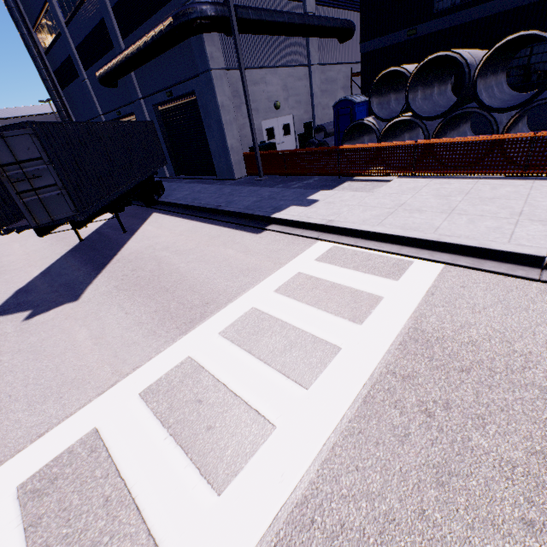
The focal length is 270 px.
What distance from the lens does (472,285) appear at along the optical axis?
15.1 feet

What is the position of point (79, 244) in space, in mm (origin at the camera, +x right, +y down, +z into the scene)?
(-7238, -1071, 10227)

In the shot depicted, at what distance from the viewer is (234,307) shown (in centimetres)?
519

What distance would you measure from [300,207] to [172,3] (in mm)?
12464

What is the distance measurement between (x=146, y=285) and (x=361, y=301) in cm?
494

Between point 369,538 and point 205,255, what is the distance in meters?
6.48

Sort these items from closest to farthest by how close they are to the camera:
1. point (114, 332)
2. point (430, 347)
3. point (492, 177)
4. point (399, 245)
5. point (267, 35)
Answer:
point (430, 347) < point (114, 332) < point (399, 245) < point (492, 177) < point (267, 35)

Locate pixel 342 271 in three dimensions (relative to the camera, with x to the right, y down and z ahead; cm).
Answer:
(142, -4, 564)

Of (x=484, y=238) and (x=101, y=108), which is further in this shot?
(x=101, y=108)

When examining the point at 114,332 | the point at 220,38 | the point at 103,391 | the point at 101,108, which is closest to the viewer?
the point at 103,391

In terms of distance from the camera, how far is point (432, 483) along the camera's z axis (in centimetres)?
242

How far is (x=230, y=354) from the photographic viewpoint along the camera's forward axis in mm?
4164

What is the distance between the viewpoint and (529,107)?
8.34 metres

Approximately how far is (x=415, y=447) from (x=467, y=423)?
24.2 inches

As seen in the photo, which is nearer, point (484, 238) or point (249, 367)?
point (249, 367)

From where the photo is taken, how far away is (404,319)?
4188mm

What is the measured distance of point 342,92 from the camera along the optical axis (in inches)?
821

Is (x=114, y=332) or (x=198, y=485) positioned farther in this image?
(x=114, y=332)

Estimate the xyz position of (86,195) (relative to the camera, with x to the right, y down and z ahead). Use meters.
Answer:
(-5.50, -2.30, 8.05)

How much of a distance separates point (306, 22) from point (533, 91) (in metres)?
11.4

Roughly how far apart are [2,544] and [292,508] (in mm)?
2747

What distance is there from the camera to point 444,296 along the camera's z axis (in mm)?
4488

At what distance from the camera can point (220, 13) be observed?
1130 cm
